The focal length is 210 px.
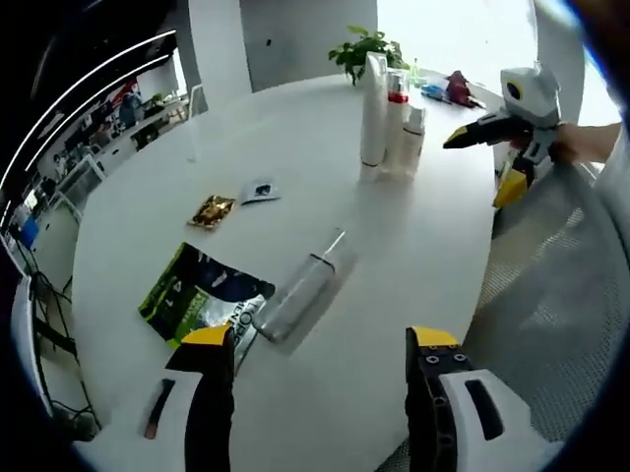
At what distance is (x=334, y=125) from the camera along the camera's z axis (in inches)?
18.28

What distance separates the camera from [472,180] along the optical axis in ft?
0.994

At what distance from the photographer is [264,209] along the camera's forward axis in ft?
0.905

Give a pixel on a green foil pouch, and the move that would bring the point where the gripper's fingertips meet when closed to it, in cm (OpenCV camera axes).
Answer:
[202,292], offset (-12.5, 1.1, 7.1)

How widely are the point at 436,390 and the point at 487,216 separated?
0.303 metres

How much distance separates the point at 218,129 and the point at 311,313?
25.29 inches

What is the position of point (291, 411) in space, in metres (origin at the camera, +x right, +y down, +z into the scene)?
(-0.022, 0.142, 0.124)

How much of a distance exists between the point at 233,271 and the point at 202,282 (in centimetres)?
4.1

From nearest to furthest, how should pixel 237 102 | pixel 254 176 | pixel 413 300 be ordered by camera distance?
1. pixel 413 300
2. pixel 254 176
3. pixel 237 102

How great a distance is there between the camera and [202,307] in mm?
184

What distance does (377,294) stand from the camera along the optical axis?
0.620 ft

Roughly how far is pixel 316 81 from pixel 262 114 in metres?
0.774

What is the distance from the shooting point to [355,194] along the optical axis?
0.933 feet

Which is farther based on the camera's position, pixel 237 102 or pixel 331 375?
pixel 237 102

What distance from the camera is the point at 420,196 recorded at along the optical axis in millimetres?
276

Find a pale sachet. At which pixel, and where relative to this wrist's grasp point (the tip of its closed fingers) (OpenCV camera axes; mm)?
(260, 190), offset (-87, -120, 179)

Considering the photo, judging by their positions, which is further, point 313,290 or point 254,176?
point 254,176

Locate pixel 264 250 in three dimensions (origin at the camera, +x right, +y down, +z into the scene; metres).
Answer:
(-0.063, 0.016, 0.232)

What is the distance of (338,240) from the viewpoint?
8.39 inches
